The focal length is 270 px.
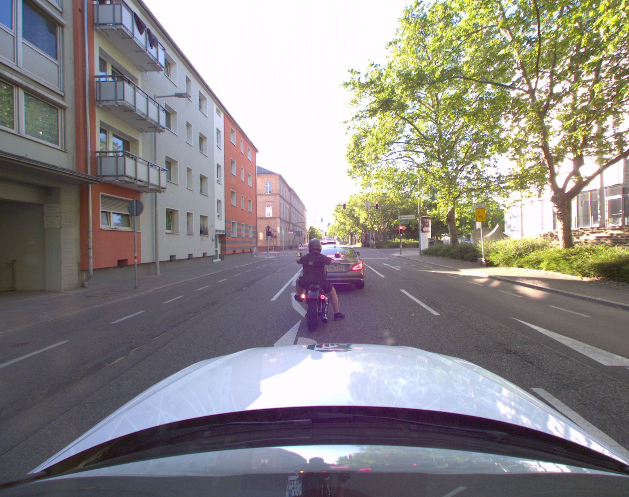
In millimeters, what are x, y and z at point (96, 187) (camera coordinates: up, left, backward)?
(2237, 7984, -10337)

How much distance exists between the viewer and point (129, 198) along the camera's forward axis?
39.3 ft

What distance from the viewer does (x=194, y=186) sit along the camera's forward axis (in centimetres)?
1755

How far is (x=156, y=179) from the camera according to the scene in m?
12.0

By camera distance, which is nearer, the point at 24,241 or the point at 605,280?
the point at 605,280

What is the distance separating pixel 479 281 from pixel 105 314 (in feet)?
38.4

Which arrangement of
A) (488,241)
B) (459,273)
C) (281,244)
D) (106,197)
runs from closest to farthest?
(106,197)
(459,273)
(488,241)
(281,244)

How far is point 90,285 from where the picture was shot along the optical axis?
10258mm

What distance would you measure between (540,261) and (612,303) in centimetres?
547

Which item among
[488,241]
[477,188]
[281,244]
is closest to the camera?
[488,241]

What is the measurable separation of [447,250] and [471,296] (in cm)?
1431

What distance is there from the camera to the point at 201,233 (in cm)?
1838

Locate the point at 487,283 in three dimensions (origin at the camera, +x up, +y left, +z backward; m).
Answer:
(-1.23, -6.27, -9.61)

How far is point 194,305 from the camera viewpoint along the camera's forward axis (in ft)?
23.8

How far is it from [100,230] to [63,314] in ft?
15.0

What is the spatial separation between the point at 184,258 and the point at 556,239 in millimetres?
19440

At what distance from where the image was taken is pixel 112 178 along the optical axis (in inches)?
403

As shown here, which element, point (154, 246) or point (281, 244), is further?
point (281, 244)

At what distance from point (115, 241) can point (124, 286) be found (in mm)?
2047

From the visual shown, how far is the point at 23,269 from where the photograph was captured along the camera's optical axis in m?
9.51

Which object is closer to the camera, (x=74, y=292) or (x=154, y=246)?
(x=74, y=292)

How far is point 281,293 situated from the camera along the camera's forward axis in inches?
330

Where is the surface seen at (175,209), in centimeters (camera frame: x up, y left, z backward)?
(217, 766, -1536)
